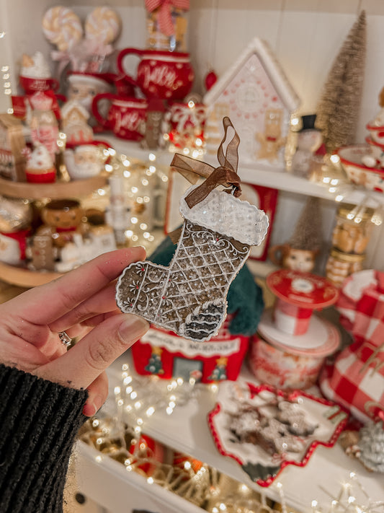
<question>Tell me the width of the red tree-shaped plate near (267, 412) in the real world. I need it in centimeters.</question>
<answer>20 centimetres</answer>
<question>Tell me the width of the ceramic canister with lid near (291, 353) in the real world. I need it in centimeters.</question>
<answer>14 centimetres</answer>
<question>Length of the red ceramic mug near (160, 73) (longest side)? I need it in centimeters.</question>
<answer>14 centimetres</answer>
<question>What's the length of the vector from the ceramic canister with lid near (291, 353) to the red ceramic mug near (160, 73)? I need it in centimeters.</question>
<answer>52 centimetres</answer>
